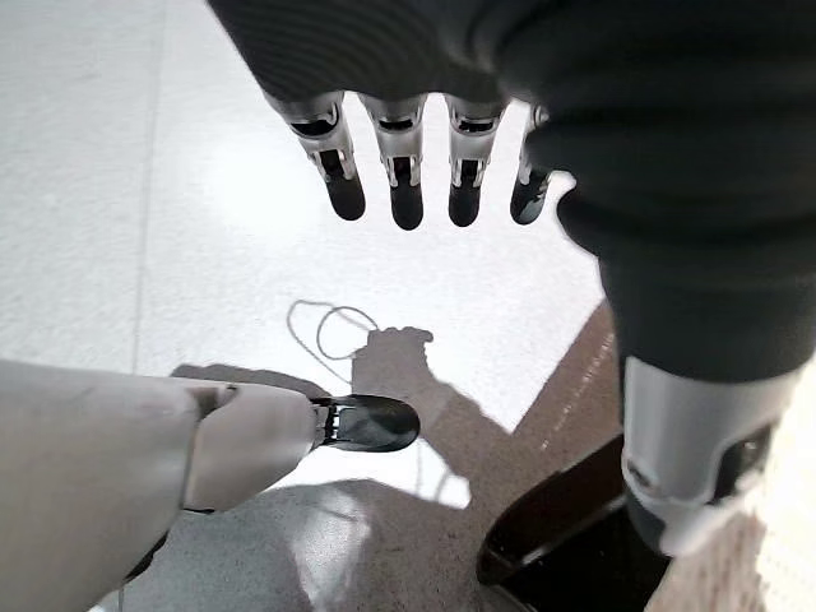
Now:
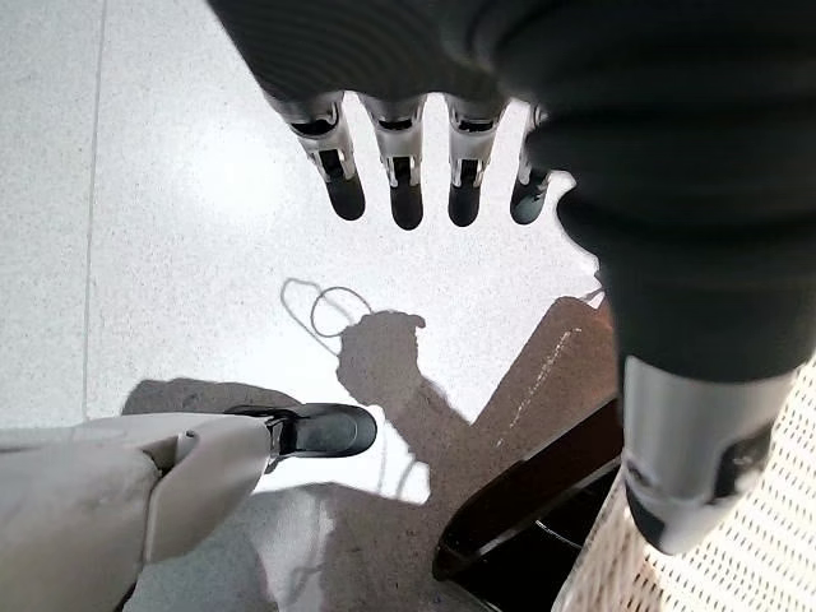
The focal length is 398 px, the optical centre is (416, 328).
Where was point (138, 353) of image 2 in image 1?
[187, 340]
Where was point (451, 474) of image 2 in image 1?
[495, 476]
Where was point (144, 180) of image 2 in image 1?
[198, 173]
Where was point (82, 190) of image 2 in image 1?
[138, 182]
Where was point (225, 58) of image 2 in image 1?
hidden
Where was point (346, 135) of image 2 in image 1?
on the gripper
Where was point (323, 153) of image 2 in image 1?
on the gripper
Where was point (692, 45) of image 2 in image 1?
on the gripper
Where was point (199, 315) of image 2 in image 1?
[246, 305]
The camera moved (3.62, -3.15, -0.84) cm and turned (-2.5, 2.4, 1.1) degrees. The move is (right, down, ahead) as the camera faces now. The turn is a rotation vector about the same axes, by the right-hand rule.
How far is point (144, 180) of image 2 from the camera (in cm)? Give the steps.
In image 1: (198, 173)
Lens distortion: small
Without the rotation = (198, 173) rotated by (2.5, -2.4, -1.1) degrees = (168, 153)
Disparity in y = 153 - 180 = -27 px
Pixels from centre = 153 - 328 = -175 px
Depth = (focal length · move down - pixels from centre · move ahead) / disparity = (398 · (-3.15) - (-175) · (-0.84)) / (-27) = (-1253.7 - 147) / (-27) = -1400.7 / (-27) = 51.9 cm
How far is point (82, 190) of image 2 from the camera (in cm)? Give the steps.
In image 1: (138, 182)
Lens distortion: small
Without the rotation = (138, 182) rotated by (2.5, -2.4, -1.1) degrees = (104, 163)
Disparity in y = 163 - 190 = -27 px
Pixels from centre = 163 - 328 = -165 px
Depth = (focal length · move down - pixels from centre · move ahead) / disparity = (398 · (-3.15) - (-165) · (-0.84)) / (-27) = (-1253.7 - 138.6) / (-27) = -1392.3 / (-27) = 51.6 cm
